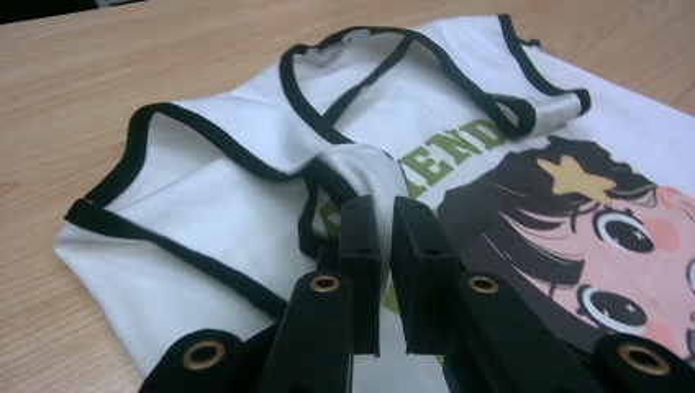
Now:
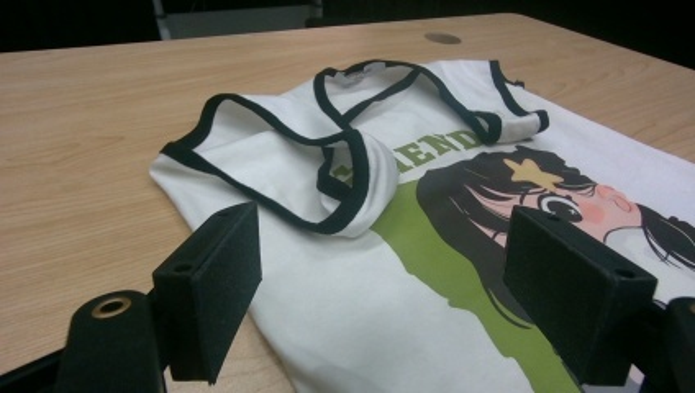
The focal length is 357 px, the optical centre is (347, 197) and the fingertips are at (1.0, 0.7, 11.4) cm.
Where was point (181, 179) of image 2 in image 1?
[103, 253]
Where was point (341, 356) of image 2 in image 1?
out of view
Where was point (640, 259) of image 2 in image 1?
out of view
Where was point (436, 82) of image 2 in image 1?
[437, 52]
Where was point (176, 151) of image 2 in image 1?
[87, 216]
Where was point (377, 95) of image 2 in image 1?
[366, 79]
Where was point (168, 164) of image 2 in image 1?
[79, 237]
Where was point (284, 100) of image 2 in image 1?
[240, 101]
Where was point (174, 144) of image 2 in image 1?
[84, 205]
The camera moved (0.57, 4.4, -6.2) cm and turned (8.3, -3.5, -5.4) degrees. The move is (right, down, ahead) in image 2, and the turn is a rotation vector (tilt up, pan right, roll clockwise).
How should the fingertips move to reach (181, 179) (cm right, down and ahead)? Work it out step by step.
In image 1: (103, 253)
Lens distortion: small
Without the rotation = (103, 253) rotated by (-8.3, 3.5, 5.4) degrees = (121, 282)
Parallax in y = 282 - 179 = 103 px
Pixels from centre = 282 - 197 = 85 px
Depth = (focal length · move down - pixels from centre · move ahead) / parallax = (357 · 4.4 - 85 · (-6.2)) / 103 = (1570.8 - (-527)) / 103 = 2097.8 / 103 = 20.4 cm
Right of the camera = (x - centre x) · depth / focal length = (181 - 347) · 20.4 / 357 = -9.5 cm
Down from the camera = (y - centre y) · depth / focal length = (179 - 197) · 20.4 / 357 = -1.0 cm
From the fingertips = (right, down, depth) - fingertips = (-9.5, -1.0, 20.4) - (1.0, 0.7, 11.4) = (-10.5, -1.7, 9.0) cm
Is that point where the fingertips would close? no
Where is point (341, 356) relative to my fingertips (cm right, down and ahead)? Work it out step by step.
In image 1: out of view, so can't triangulate
Depth by eye ≈ 13.1 cm
Right of the camera = (x - centre x) · depth / focal length = (341 - 347) · 13.1 / 357 = -0.2 cm
Down from the camera = (y - centre y) · depth / focal length = (356 - 197) · 13.1 / 357 = 5.8 cm
From the fingertips = (right, down, depth) - fingertips = (-0.2, 5.8, 13.1) - (1.0, 0.7, 11.4) = (-1.2, 5.1, 1.7) cm
Is that point where the fingertips would close? no
